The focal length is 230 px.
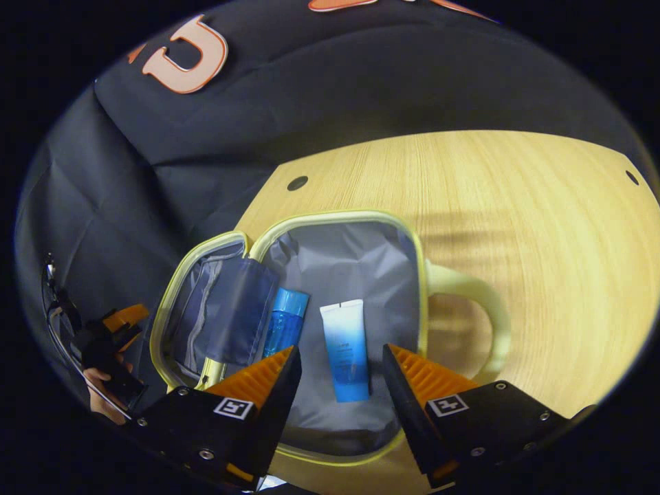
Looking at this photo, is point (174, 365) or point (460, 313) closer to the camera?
point (460, 313)

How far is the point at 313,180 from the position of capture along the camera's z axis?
1.496 ft

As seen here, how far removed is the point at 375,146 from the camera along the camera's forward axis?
444 mm

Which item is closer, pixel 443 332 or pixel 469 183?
pixel 443 332

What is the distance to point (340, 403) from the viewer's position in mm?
174

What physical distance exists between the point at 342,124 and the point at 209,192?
1.516ft

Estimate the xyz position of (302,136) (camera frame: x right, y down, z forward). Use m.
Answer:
(-0.067, -0.294, 0.454)

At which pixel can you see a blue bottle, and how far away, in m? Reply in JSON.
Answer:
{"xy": [284, 324], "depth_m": 0.241}

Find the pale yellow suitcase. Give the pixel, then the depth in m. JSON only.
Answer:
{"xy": [419, 275], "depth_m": 0.167}

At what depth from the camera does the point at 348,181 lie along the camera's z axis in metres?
0.400

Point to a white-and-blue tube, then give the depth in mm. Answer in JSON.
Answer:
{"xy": [345, 350], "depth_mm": 204}

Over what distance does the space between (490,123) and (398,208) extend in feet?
1.020

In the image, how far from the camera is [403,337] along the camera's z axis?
0.195 m

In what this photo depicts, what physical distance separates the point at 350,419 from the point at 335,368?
0.069 metres

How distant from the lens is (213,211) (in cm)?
62.3

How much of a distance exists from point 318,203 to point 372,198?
0.103 m

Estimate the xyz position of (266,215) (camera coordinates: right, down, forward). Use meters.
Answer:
(-0.137, -0.078, 0.457)

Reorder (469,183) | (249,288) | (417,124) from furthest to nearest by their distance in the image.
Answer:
(417,124), (469,183), (249,288)

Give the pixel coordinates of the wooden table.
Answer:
[548, 227]

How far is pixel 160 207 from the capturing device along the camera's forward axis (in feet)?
1.923

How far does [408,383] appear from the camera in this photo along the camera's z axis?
8.6cm
